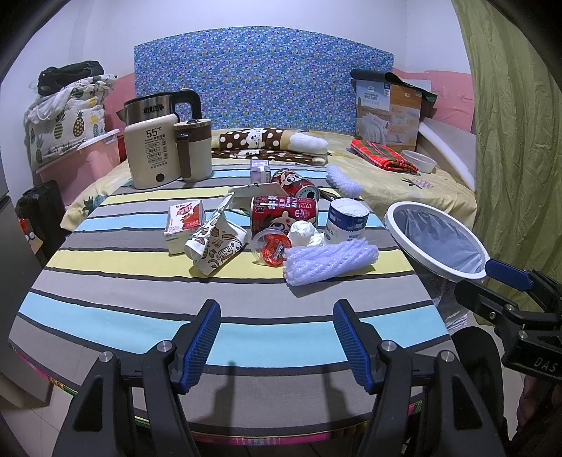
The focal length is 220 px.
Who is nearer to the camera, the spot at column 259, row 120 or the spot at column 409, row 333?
The spot at column 409, row 333.

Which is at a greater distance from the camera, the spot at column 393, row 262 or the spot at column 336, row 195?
The spot at column 336, row 195.

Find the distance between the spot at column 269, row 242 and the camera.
24.5 cm.

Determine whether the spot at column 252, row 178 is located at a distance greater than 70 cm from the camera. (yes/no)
No.

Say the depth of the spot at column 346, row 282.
23.3 cm.

